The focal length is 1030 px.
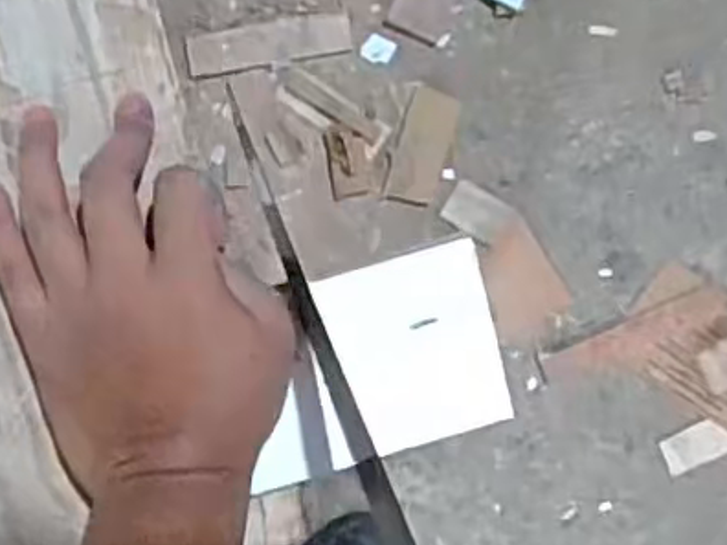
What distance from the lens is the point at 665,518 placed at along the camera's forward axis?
124.0 centimetres

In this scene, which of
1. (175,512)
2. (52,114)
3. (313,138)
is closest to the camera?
(175,512)

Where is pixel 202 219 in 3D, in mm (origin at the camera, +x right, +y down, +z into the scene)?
(-59, -20, 375)

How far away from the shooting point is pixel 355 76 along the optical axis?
3.674 feet

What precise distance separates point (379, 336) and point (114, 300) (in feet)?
0.37

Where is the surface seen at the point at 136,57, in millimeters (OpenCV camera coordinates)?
(-92, -87, 412)

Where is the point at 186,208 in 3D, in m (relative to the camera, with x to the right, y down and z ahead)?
(-0.065, -0.024, 0.372)

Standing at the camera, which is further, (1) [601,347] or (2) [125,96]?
(1) [601,347]

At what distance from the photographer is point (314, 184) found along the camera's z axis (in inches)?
44.31

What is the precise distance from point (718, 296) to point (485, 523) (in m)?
0.37

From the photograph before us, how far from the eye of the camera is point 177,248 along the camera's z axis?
0.37 metres

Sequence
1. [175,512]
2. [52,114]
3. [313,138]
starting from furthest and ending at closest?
[313,138]
[52,114]
[175,512]

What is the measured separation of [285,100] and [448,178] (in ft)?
0.66

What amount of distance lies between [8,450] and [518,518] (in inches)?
34.63

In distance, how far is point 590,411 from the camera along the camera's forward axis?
1.22 metres

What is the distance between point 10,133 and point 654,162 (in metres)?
0.91

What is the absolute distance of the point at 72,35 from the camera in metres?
0.41

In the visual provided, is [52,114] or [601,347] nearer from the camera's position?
[52,114]

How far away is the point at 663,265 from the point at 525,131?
22.2 cm

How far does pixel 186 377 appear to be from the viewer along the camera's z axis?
37.6 centimetres

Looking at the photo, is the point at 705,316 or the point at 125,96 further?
the point at 705,316

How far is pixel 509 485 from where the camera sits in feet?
3.98

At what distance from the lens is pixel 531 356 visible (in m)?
1.20
